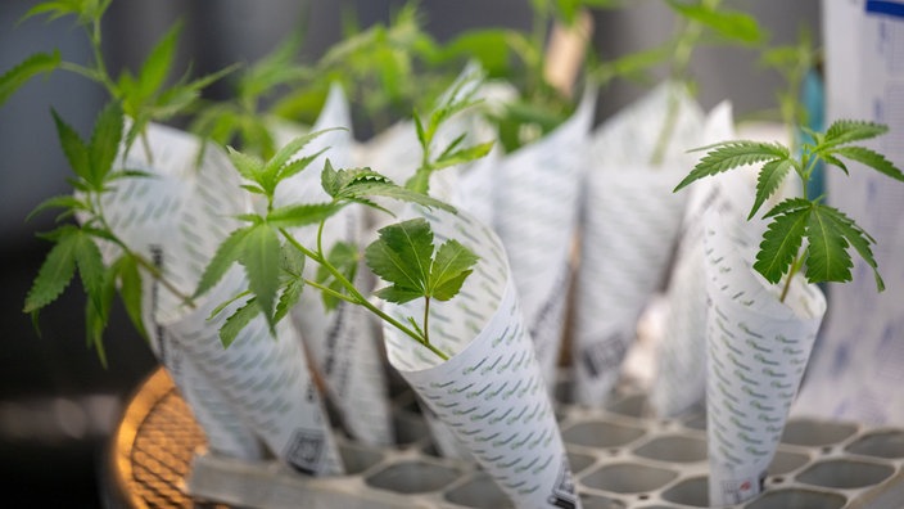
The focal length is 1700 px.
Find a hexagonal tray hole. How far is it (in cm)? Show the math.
Pixel: (845, 474)
Edge pixels: (798, 476), (894, 472)
Apparent size = √((894 - 798)² + (476 - 472)²) = 96 px
True size ≈ 4.6 cm
Depth = focal length · true size / apparent size = 1700 · 4.6 / 96 = 81.5 cm
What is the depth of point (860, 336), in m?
0.871
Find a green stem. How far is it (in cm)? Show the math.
Pixel: (356, 293)
Edge pixels: (281, 228), (447, 359)
Apparent size = √((447 - 281)² + (359 - 228)²) = 211 px
True size ≈ 8.5 cm
Depth = focal length · true size / apparent size = 1700 · 8.5 / 211 = 68.5 cm
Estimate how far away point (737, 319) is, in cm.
71.5
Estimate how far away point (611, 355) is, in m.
0.931
